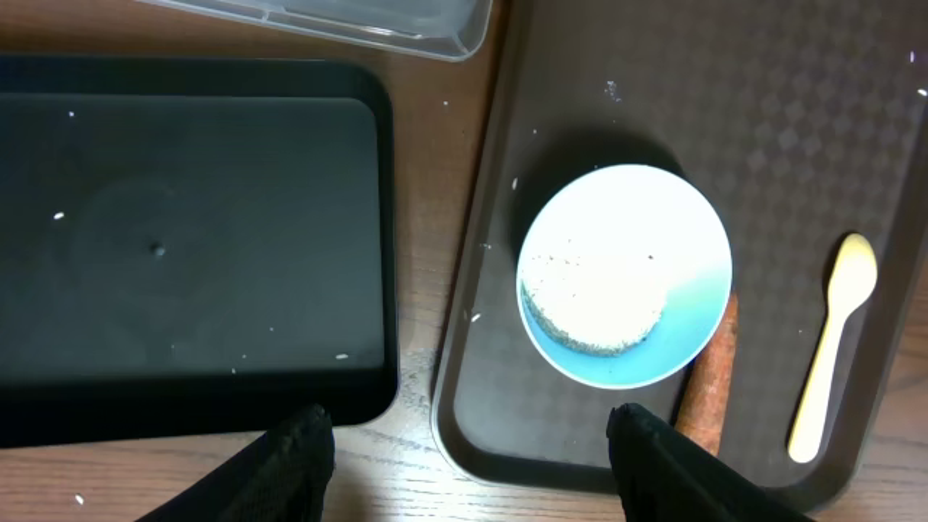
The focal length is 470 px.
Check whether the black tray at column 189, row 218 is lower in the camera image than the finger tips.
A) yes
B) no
B)

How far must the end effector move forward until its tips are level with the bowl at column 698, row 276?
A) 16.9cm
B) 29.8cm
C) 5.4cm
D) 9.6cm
A)

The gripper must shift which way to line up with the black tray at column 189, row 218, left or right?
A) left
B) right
A)

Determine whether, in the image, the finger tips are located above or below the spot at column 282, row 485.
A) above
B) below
A)

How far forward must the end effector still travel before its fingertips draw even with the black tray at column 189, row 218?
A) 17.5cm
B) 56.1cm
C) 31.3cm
A)

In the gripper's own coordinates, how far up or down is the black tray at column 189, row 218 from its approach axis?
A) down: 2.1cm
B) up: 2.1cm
A)

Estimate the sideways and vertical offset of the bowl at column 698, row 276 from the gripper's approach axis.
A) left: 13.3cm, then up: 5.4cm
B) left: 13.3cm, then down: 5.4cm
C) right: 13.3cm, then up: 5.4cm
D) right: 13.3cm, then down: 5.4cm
D)

